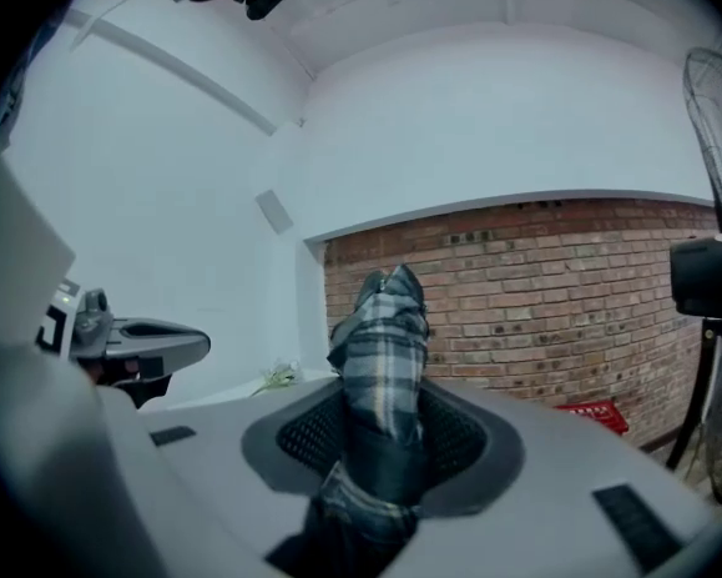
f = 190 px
Q1. Who's closer to the camera, the umbrella at (x=384, y=341) or the spot at pixel (x=232, y=197)?
1. the spot at pixel (x=232, y=197) 2. the umbrella at (x=384, y=341)
A1. 2. the umbrella at (x=384, y=341)

Q2. How far from the umbrella at (x=384, y=341) is the spot at pixel (x=429, y=316)?
1. 44.2 cm 2. 79.4 cm 3. 142.8 cm
A2. 2. 79.4 cm

Q3. i need the depth for the spot at pixel (x=257, y=212)
1. 93.2 cm 2. 181.6 cm
A3. 1. 93.2 cm

Q4. At what distance from the camera does the spot at pixel (x=458, y=171) appear?
1. 93.2 cm 2. 63.2 cm 3. 137.4 cm
A4. 2. 63.2 cm

Q5. how far away is the spot at pixel (x=223, y=186) from the camera in this shot
1. 303.3 cm 2. 151.5 cm 3. 37.8 cm 4. 75.7 cm
A5. 4. 75.7 cm

